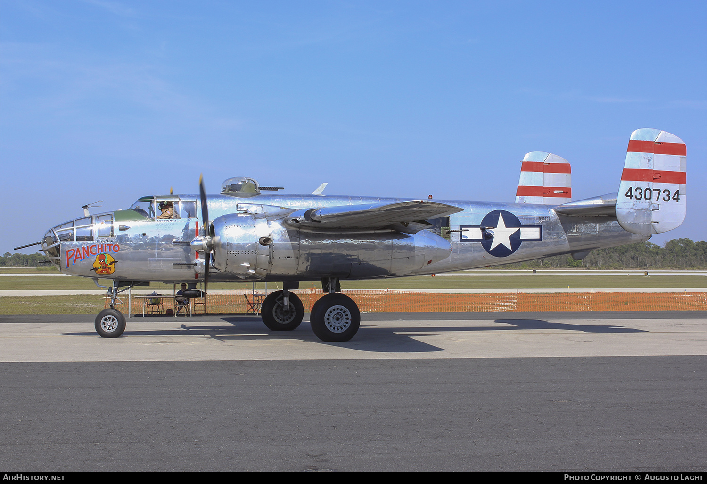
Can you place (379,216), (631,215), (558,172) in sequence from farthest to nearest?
1. (558,172)
2. (631,215)
3. (379,216)

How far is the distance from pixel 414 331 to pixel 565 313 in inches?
386

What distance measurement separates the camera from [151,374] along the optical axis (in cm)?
918

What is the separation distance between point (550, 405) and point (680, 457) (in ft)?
6.91

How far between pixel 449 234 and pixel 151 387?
33.2ft

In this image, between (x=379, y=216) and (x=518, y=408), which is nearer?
(x=518, y=408)

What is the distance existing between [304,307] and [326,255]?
1144 centimetres

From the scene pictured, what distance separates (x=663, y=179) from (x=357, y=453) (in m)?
15.0

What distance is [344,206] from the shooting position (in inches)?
499

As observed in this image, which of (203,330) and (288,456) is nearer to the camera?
(288,456)

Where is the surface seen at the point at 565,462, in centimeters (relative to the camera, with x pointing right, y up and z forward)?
(213, -221, 514)

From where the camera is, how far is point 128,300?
2262 cm

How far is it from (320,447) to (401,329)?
11305 millimetres

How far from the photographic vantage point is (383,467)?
4.98 m

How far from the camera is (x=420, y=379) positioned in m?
8.98

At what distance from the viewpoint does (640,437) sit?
5.95 metres

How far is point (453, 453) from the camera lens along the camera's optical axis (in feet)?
17.7

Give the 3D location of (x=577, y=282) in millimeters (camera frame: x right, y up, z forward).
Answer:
(22354, -4019, 51094)

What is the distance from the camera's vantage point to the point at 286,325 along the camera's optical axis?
643 inches

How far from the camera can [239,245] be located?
12539mm

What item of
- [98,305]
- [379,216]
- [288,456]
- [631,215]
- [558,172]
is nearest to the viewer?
[288,456]

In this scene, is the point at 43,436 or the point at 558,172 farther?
the point at 558,172

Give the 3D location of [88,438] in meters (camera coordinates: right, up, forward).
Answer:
(-2.96, -2.20, 5.72)
